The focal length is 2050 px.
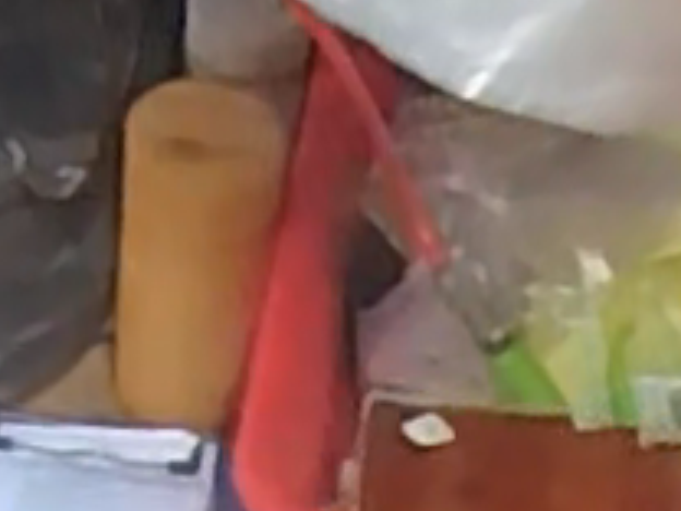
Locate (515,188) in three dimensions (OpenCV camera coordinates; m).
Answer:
(0.091, -0.035, 1.086)

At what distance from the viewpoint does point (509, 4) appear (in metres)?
0.639

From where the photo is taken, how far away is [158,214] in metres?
1.019

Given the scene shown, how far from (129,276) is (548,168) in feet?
0.765

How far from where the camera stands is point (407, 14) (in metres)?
0.649

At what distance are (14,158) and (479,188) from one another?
236mm

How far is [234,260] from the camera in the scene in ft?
3.357

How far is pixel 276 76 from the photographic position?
3.555 feet

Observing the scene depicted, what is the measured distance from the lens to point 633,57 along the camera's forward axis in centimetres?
64.9

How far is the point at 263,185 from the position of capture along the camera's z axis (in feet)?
3.255

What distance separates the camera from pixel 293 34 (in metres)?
1.078

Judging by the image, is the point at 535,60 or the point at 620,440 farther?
the point at 620,440

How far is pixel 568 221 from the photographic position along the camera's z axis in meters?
1.048

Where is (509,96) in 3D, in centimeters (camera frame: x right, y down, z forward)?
(5.3, -5.0, 65.7)

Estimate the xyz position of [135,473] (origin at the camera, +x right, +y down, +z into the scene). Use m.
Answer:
(-0.107, 0.114, 1.074)

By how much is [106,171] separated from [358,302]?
0.164 meters

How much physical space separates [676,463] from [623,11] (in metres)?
0.280

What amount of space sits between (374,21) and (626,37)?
0.079 metres

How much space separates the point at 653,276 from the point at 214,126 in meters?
0.272
